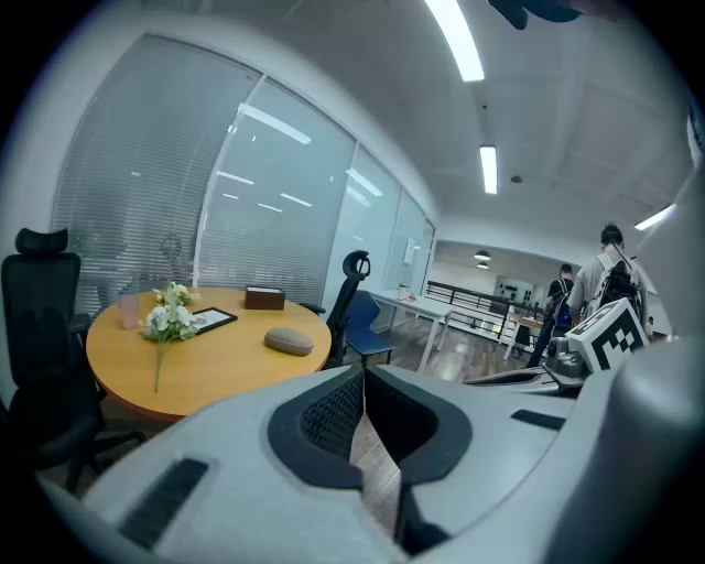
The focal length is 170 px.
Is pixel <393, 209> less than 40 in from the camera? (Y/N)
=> N
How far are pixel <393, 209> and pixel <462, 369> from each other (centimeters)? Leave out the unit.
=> 238.1
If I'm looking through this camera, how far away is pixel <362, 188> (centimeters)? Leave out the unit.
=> 172.2
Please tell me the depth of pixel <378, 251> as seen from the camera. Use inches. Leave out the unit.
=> 86.1
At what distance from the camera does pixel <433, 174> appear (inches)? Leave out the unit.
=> 112.6
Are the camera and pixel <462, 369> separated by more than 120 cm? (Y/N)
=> Y
